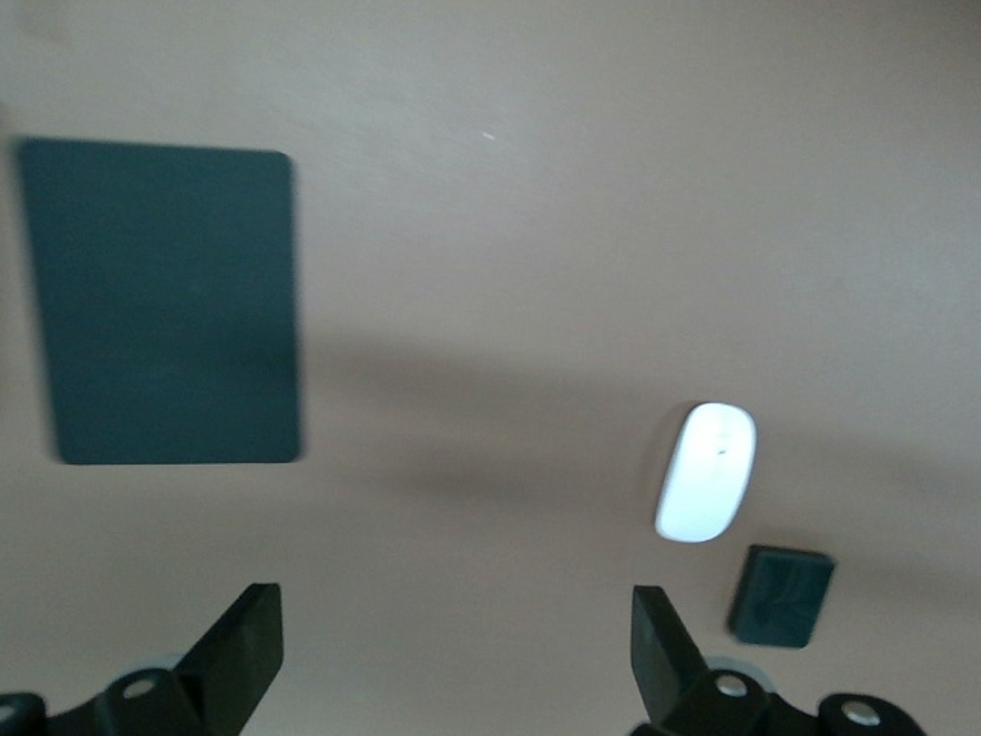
**Question:** Are the gripper fingertips closer than 20 inches to the mouse?
[A] No [B] Yes
**Answer:** B

**Question:** How much distance separates the camera from the phone?
[A] 8.9 inches [B] 19.3 inches
**Answer:** B

**Question:** to reach the phone do the jaws go right?
[A] No [B] Yes
**Answer:** B

